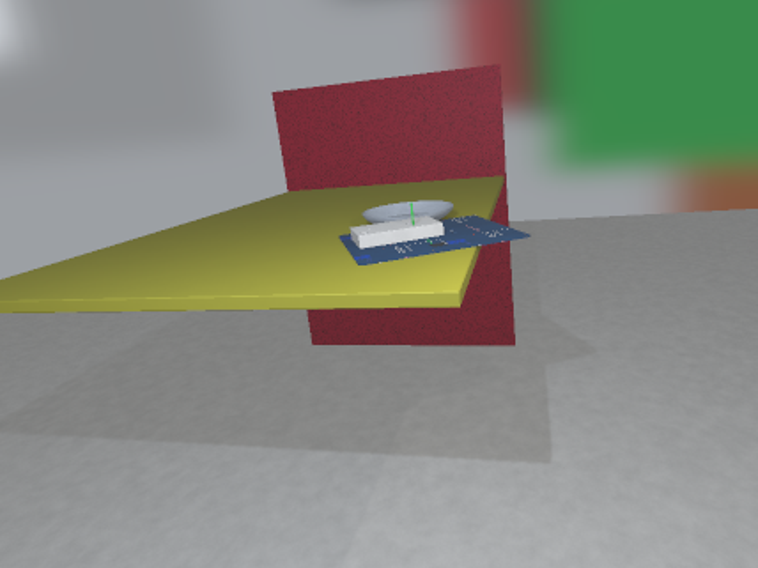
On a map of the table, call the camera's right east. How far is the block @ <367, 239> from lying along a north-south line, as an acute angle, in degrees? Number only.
79

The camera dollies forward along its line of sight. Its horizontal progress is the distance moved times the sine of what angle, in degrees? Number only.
72

